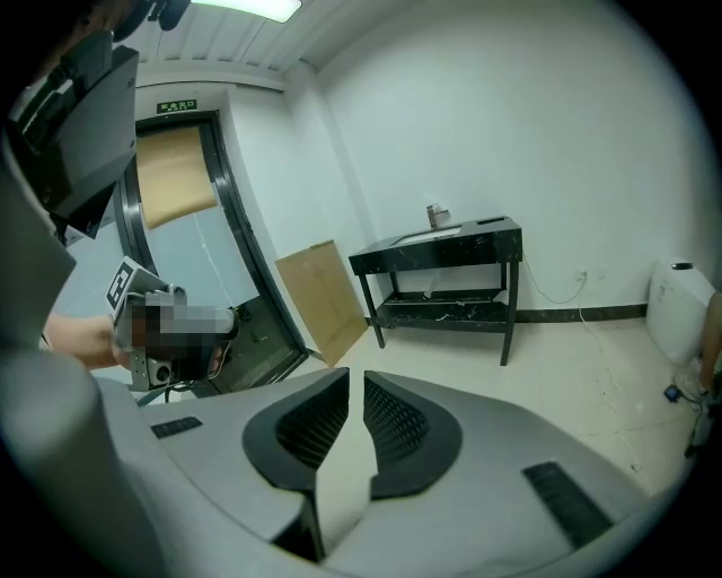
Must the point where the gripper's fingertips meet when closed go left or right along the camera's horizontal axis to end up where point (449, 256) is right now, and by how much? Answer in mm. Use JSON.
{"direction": "right", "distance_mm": 453}

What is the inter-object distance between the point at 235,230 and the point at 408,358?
67.73 inches

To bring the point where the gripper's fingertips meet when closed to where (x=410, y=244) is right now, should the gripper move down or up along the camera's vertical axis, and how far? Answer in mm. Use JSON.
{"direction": "up", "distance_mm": 285}

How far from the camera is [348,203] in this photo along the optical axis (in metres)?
1.289

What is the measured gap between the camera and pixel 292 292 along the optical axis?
118.6 cm

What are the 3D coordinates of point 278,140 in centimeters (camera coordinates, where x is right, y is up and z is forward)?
(-65.9, 123.5, 108.0)

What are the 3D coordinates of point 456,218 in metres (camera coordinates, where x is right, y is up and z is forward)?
(0.697, 0.492, 1.050)

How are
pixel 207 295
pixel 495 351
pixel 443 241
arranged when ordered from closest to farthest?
pixel 443 241
pixel 495 351
pixel 207 295

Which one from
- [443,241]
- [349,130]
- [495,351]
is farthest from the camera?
[349,130]

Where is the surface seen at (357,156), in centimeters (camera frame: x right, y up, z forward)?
(0.0, 111.8, 123.2)

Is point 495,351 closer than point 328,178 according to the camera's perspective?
Yes

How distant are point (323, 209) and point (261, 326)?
117.5 centimetres

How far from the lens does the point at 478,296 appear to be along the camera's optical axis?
1.014 metres

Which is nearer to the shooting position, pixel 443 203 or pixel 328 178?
pixel 443 203

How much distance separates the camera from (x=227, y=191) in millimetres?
1107

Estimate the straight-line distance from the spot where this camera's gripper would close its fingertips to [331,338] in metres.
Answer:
1.376

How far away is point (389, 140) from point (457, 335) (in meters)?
1.605

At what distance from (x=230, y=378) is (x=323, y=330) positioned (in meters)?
0.888

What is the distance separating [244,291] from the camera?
4.112 feet

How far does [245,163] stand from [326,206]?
73.1cm

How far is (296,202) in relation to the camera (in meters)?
1.242

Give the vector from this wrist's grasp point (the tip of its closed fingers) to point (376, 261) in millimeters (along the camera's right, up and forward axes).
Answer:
(125, 219, 929)

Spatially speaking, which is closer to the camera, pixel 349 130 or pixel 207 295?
pixel 207 295

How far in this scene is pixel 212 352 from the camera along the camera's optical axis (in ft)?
0.497

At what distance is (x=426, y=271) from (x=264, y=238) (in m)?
1.314

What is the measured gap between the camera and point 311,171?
1.305m

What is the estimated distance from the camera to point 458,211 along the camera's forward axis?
1020 millimetres
